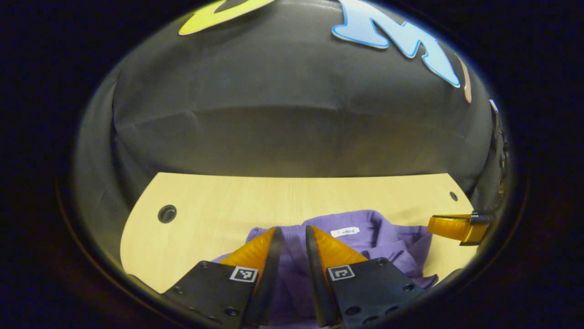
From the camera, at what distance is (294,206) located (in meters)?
0.276

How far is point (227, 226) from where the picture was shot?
22.7 cm

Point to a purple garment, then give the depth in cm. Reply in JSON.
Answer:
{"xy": [379, 237], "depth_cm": 18.8}

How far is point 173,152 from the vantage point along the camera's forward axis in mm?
309

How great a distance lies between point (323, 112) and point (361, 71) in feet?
0.414

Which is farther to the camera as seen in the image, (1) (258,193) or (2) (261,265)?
(1) (258,193)

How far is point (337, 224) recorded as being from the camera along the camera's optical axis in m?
0.224

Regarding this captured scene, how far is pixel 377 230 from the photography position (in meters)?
0.210

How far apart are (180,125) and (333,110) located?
13.57 inches

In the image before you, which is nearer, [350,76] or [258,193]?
[350,76]

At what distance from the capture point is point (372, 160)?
321mm

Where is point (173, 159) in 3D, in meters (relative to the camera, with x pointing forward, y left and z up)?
(0.323, 0.347, 0.029)

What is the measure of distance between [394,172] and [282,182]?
319 mm

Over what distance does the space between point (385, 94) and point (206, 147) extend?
41.3 cm

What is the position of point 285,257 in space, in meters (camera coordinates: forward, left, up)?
(0.177, 0.009, -0.148)

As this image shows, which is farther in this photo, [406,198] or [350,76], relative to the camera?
[406,198]

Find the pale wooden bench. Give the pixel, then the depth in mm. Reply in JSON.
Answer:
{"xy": [255, 201], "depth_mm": 281}

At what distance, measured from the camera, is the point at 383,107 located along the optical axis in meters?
0.232

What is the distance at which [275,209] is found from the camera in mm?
267
